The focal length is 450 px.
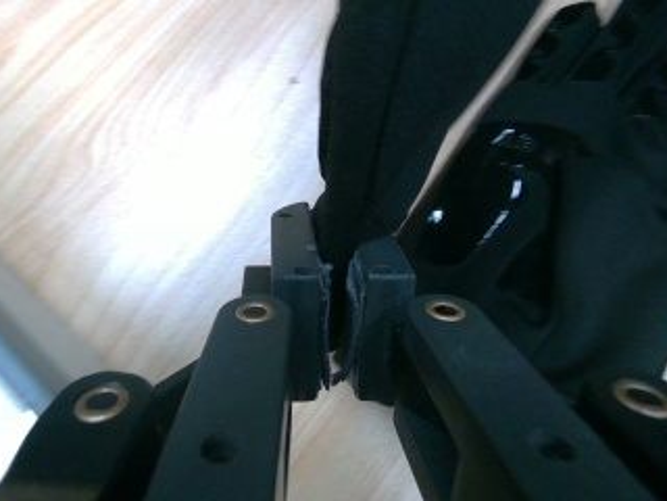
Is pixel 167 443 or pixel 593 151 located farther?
pixel 593 151

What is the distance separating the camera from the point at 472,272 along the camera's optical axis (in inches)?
6.13

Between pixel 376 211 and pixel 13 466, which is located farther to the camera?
pixel 376 211

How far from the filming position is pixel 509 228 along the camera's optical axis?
16.1cm

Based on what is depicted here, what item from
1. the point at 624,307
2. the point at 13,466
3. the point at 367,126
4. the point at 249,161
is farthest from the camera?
the point at 249,161

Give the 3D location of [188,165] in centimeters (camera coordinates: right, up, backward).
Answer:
(-6.0, 3.5, -18.2)

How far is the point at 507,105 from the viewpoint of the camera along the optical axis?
0.183 meters

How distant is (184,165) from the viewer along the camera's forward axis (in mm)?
182

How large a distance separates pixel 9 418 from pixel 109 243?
69 millimetres

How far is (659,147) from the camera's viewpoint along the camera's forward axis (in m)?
0.179

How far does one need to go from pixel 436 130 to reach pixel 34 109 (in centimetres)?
19.0

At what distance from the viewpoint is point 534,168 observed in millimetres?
169

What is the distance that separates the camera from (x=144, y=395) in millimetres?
58

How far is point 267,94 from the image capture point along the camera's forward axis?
19.6 centimetres

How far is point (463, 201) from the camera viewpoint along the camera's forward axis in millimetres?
168

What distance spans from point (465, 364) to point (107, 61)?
0.682 ft

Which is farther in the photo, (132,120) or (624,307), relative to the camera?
(132,120)

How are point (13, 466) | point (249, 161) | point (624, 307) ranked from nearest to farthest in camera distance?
point (13, 466), point (624, 307), point (249, 161)

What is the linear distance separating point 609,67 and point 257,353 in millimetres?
188

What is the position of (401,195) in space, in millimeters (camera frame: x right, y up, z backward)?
(13, 11, -92)

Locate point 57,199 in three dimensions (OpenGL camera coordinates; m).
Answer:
(-0.113, 0.021, -0.174)

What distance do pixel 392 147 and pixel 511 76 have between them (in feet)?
0.482

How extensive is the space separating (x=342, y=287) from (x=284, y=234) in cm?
1.9
